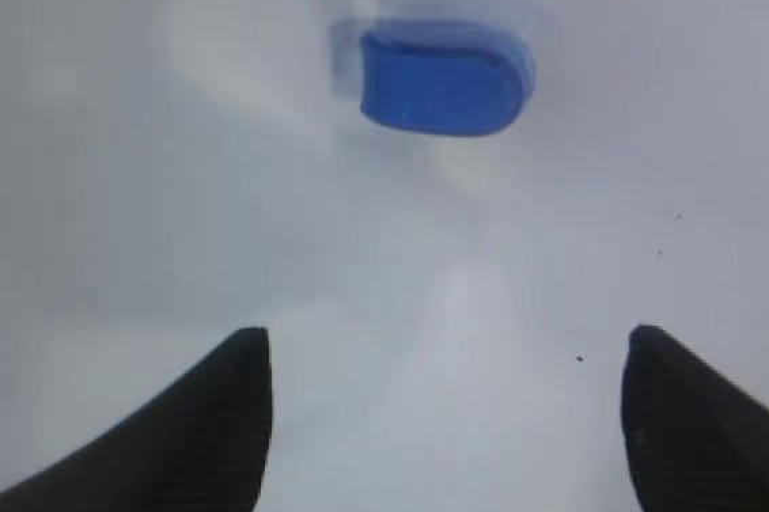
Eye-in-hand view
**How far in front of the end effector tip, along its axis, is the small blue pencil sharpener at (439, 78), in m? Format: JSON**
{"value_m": 0.036}

